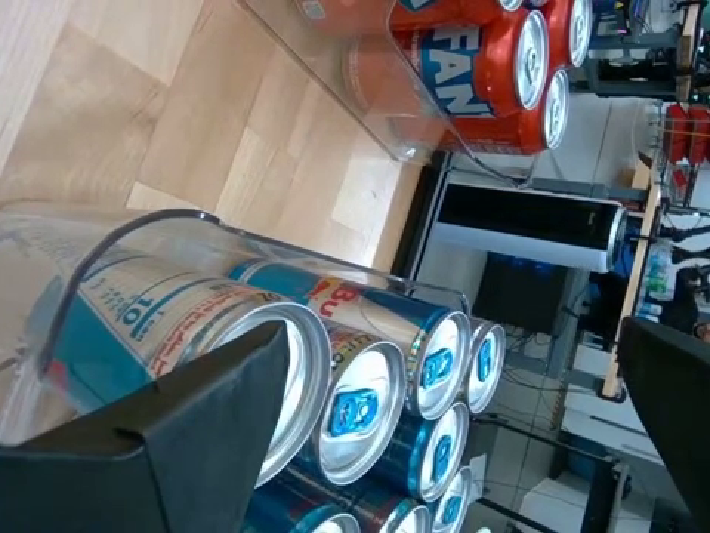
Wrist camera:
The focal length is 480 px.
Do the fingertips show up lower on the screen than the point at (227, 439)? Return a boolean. False.
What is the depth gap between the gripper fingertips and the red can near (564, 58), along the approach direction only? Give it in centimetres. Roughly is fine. Estimated 27 cm.
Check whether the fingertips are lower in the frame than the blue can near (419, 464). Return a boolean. False.
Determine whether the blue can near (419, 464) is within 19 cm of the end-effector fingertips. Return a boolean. True
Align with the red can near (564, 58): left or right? Pretty sure it's right.
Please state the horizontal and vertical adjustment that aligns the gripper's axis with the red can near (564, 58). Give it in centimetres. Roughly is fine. Go 10 cm to the right and 7 cm up.
